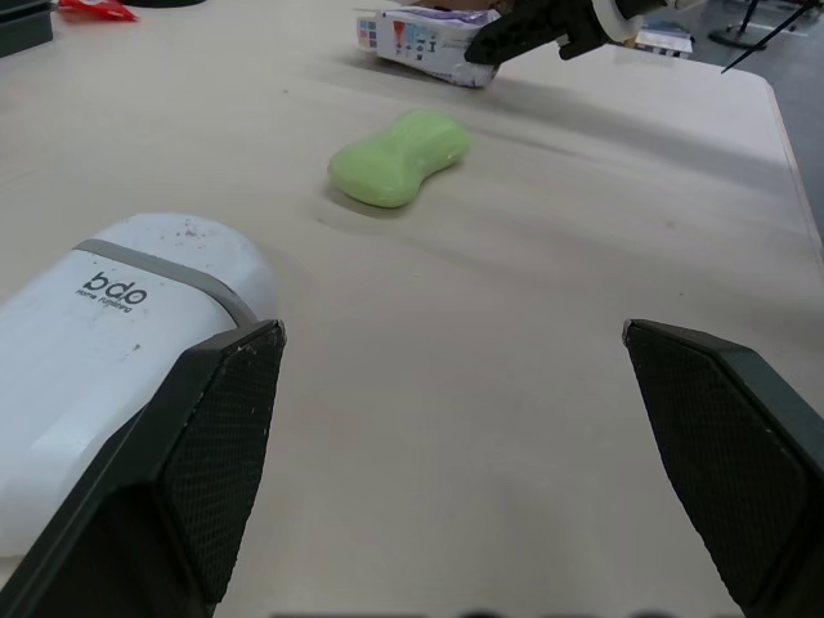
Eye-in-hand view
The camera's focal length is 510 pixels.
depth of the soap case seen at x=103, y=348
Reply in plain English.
5.0 inches or so.
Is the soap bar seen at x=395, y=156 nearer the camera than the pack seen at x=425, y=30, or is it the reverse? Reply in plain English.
The closer one is the soap bar.
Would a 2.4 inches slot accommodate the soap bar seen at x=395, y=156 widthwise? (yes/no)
yes
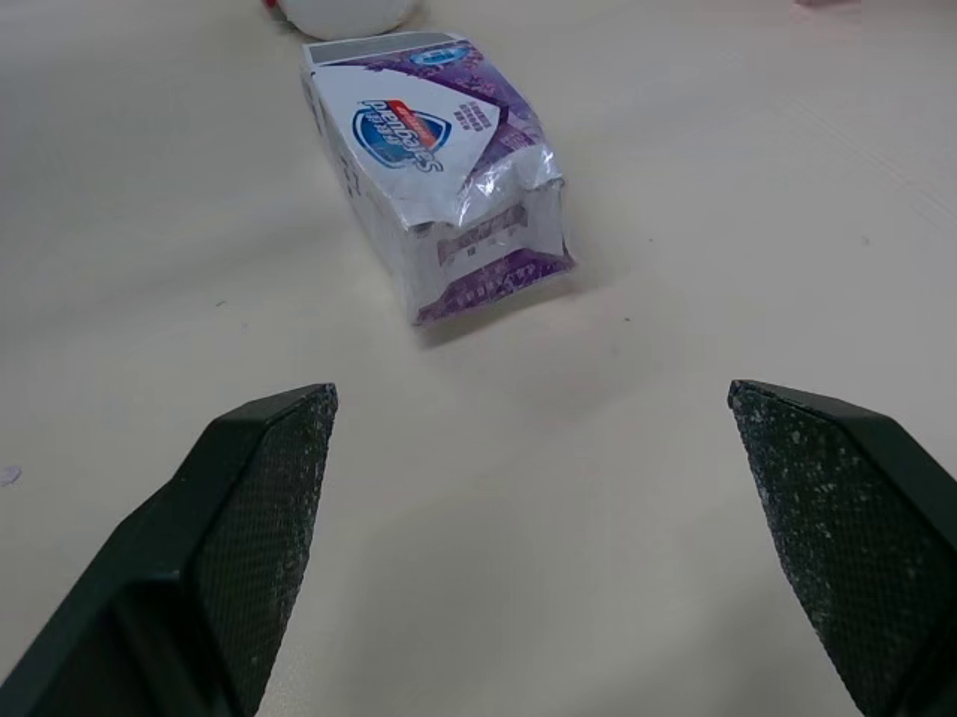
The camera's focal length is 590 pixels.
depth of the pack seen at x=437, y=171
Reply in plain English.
6.2 inches or so.
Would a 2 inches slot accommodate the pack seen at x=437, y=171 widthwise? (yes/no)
no
